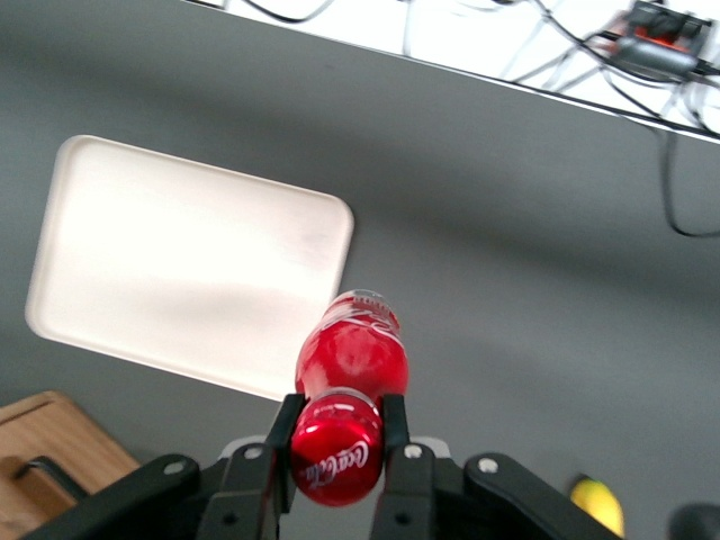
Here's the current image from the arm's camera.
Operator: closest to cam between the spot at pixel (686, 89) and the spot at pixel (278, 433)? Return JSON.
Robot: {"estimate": "spot at pixel (278, 433)"}
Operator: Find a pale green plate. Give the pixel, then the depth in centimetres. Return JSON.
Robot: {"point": null, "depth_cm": null}
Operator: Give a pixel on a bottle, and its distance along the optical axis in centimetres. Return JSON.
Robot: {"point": [351, 361], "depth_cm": 16.3}
